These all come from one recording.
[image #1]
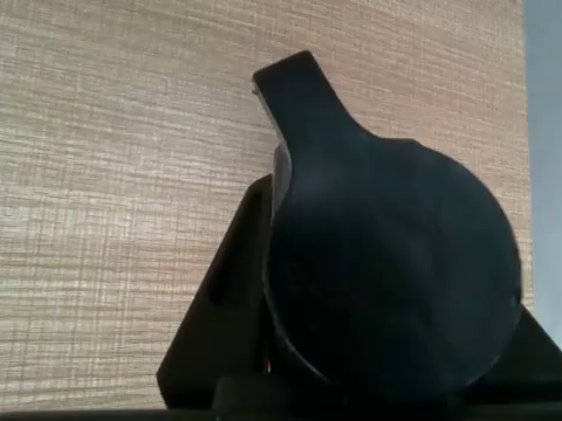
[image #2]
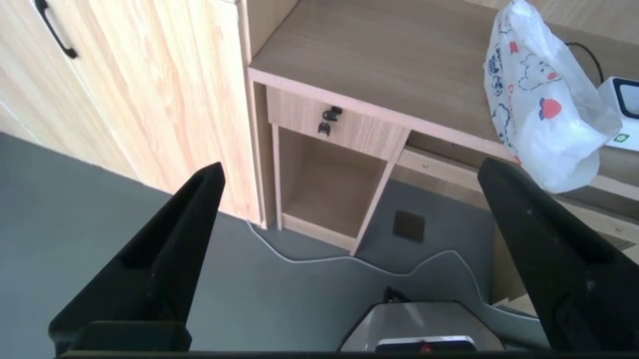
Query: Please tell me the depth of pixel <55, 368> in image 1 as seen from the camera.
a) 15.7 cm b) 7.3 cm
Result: a
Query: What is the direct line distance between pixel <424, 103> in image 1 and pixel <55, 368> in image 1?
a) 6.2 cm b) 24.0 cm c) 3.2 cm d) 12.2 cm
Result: b
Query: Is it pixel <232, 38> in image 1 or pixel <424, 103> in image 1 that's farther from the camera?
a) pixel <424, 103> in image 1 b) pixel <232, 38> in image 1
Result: a
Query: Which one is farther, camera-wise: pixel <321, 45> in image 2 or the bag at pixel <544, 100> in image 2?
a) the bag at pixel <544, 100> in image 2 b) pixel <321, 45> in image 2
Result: b
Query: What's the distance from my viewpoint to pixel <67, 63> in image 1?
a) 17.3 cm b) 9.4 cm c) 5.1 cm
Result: a
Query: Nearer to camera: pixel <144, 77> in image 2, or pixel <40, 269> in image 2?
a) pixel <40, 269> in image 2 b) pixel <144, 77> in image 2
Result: b
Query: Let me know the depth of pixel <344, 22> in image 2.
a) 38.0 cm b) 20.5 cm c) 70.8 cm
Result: c
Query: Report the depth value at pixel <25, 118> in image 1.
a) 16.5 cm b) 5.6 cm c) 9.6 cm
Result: a
